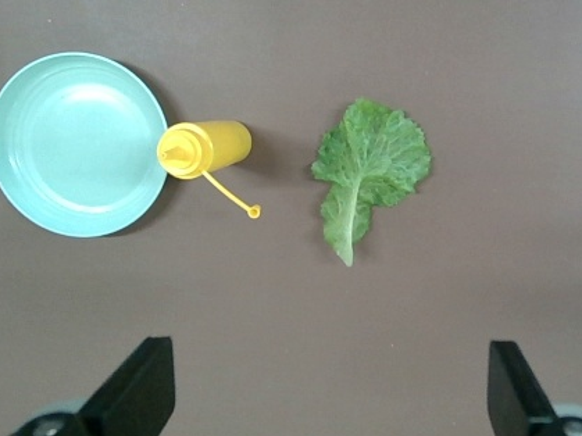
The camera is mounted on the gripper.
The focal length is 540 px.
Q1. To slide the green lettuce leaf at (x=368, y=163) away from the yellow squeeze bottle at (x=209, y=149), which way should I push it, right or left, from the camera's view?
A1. right

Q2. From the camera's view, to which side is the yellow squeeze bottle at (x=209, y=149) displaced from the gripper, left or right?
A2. left

